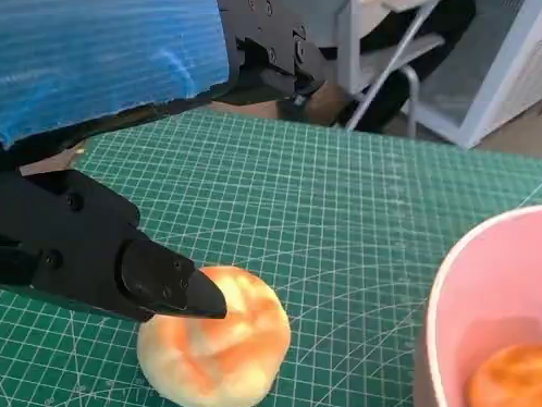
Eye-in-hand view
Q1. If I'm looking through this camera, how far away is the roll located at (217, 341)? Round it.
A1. About 20 cm.

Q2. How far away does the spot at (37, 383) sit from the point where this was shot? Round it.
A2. About 22 cm.

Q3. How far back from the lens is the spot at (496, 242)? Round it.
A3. About 21 cm.

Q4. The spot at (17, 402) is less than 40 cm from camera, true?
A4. Yes.

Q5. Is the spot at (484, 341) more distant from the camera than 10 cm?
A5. Yes.

